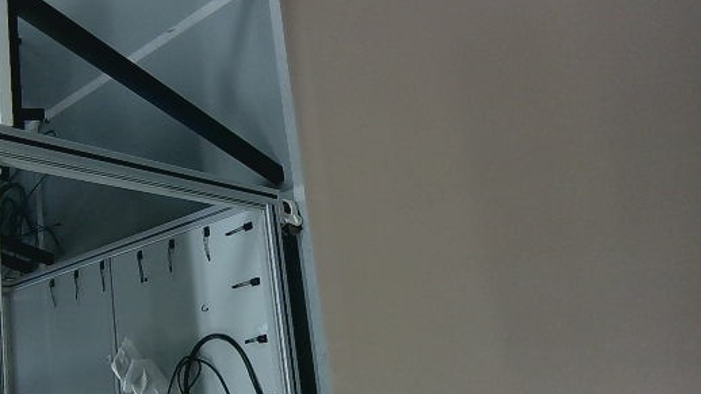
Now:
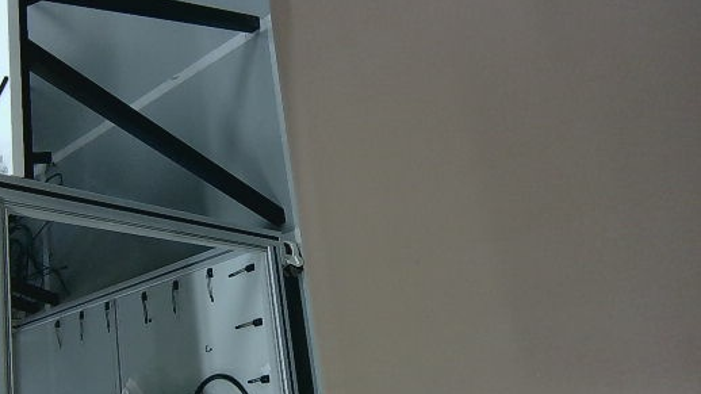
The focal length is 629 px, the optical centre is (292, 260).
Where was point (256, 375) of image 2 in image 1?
[253, 335]
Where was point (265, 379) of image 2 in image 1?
[263, 339]
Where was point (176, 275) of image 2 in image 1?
[173, 233]
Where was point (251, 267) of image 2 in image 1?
[249, 225]
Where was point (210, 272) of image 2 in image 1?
[207, 231]
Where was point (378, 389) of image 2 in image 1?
[383, 345]
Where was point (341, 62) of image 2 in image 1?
out of view
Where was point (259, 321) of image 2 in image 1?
[256, 281]
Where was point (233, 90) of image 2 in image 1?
[231, 42]
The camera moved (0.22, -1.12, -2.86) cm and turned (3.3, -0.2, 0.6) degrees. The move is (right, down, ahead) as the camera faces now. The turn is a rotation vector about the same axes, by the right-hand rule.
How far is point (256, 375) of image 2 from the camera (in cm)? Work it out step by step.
Same point in image 1: (253, 335)
Lens distortion: small
Without the rotation = (253, 335) rotated by (-3.3, 0.2, -0.6) degrees = (256, 372)
Disparity in y = 372 − 375 = -3 px, too small to triangulate
Estimated depth ≈ 137.1 cm
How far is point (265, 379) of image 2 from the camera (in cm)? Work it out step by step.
Same point in image 1: (263, 339)
Lens distortion: small
Without the rotation = (263, 339) rotated by (-3.3, 0.2, -0.6) degrees = (266, 376)
Disparity in y = 376 − 379 = -3 px, too small to triangulate
Estimated depth ≈ 136.1 cm
